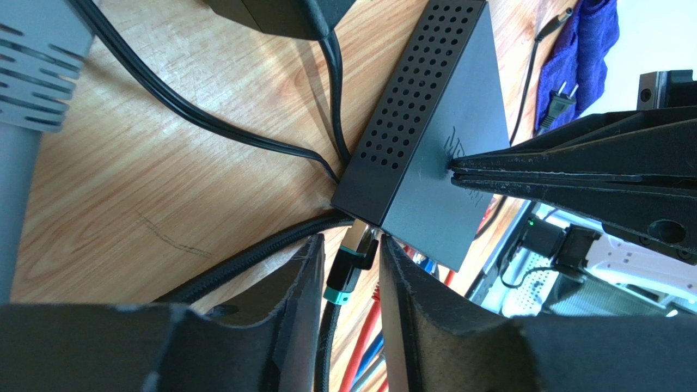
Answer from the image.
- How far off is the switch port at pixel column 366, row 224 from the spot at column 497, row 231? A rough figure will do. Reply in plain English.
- Measured point to point, the spot at column 497, row 231 and the switch port at pixel column 366, row 224 are 42 centimetres apart.
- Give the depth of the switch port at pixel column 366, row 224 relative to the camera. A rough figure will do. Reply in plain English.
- The picture puts the switch port at pixel column 366, row 224 at a depth of 14 centimetres.
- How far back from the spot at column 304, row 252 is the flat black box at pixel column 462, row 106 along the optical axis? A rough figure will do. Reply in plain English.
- The range offset of the flat black box at pixel column 462, row 106 beyond the spot at column 304, row 252 is 4 centimetres.
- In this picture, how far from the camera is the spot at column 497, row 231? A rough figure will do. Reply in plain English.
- Judging by eye, the spot at column 497, row 231 is 51 centimetres from the camera.
